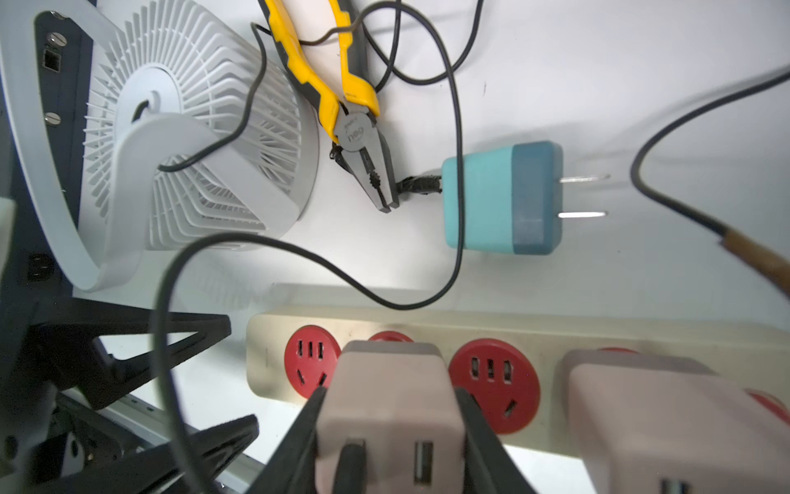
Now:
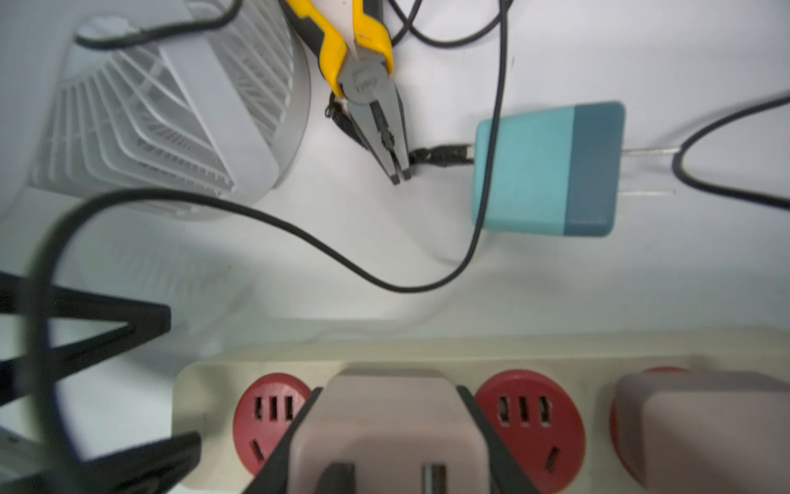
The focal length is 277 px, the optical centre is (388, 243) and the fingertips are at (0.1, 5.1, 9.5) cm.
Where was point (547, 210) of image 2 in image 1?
[498, 234]
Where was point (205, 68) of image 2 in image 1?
[233, 163]
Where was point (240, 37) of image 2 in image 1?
[254, 125]
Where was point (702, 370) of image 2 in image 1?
[648, 353]
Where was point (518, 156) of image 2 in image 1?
[473, 190]
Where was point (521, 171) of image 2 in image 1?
[476, 203]
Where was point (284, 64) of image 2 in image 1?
[292, 127]
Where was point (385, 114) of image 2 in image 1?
[372, 158]
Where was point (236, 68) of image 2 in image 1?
[256, 147]
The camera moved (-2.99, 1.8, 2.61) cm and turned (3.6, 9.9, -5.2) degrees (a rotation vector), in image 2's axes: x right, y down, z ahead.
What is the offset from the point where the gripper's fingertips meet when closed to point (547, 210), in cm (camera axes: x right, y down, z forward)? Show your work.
Match in image 1: (498, 234)
Lens distortion: small
With the camera's turn undone = (498, 234) rotated by (-3.6, -9.9, 5.2) degrees = (445, 259)
Disparity in x = 445 - 547 = -102 px
Pixels from centre = 445 - 388 = 57 px
Depth = (focal length * move right - pixels from centre * move ahead) / disparity = (277 * (-2.99) - 57 * 2.61) / (-102) = (-828.23 - 148.77) / (-102) = -977 / (-102) = 9.6 cm
Right of the camera = (x - centre x) * depth / focal length = (547 - 388) * 9.6 / 277 = 5.5 cm
Down from the camera = (y - centre y) * depth / focal length = (210 - 243) * 9.6 / 277 = -1.1 cm
From the fingertips = (right, down, depth) - fingertips = (5.5, -1.1, 9.6) - (0.1, 5.1, 9.5) = (5.4, -6.2, 0.1) cm
Between the fingers? no
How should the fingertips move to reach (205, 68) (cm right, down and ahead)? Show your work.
Match in image 1: (233, 163)
Lens distortion: small
With the camera's turn undone = (233, 163) rotated by (-3.6, -9.9, 5.2) degrees = (175, 156)
Disparity in y = 156 - 68 = 88 px
Pixels from centre = 156 - 243 = -87 px
Depth = (focal length * move down - pixels from centre * move ahead) / disparity = (277 * 1.8 - (-87) * 2.61) / 88 = (498.6 - (-227.07)) / 88 = 725.67 / 88 = 8.2 cm
Right of the camera: about -5.5 cm
Down from the camera: about -4.9 cm
From the fingertips = (right, down, depth) - fingertips = (-5.5, -4.9, 8.2) - (0.1, 5.1, 9.5) = (-5.6, -10.0, -1.3) cm
Between the fingers? no
